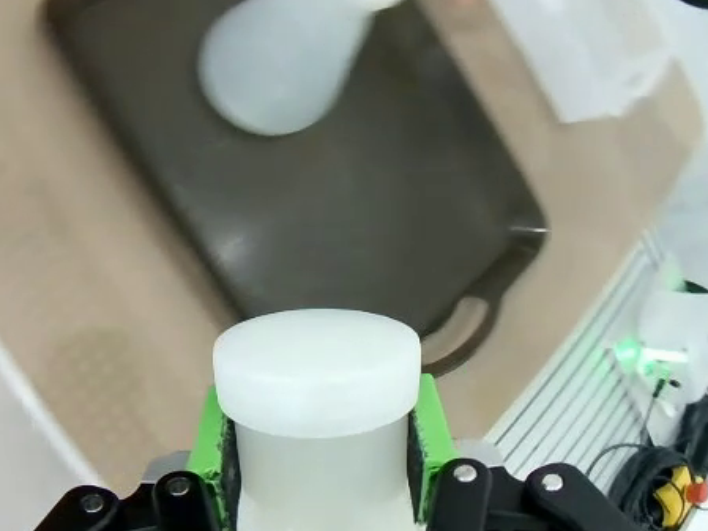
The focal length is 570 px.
Which of these two is further from the camera: the dark tray at (426, 207), the point at (73, 16)?
=> the dark tray at (426, 207)
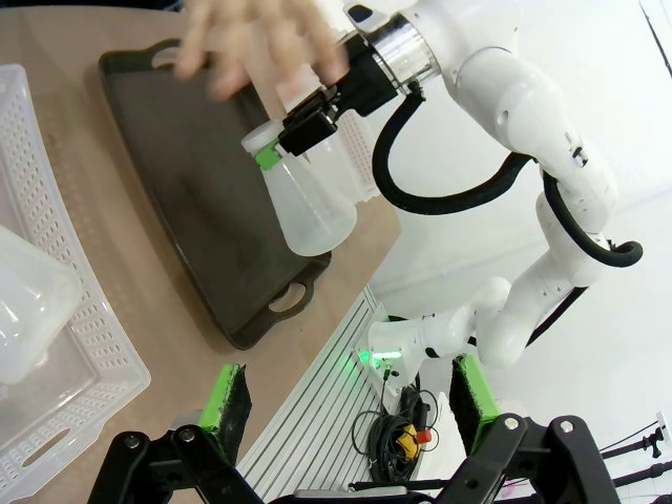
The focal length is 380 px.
Which of these two is further from the camera: the point at (113, 259), the point at (84, 406)?
=> the point at (113, 259)
